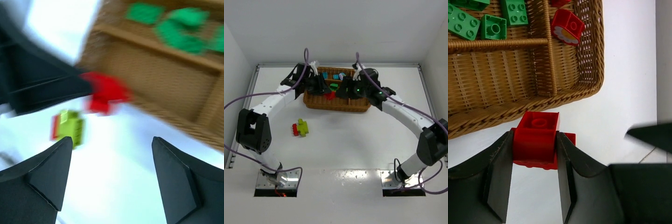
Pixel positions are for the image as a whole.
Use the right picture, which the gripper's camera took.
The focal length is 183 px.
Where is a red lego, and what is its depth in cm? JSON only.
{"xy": [537, 135], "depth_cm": 13.9}
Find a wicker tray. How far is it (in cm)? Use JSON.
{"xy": [486, 119], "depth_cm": 23.8}
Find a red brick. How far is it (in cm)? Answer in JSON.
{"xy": [540, 122], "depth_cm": 16.0}
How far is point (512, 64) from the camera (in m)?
0.306
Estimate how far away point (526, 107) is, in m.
0.269
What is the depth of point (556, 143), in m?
0.137
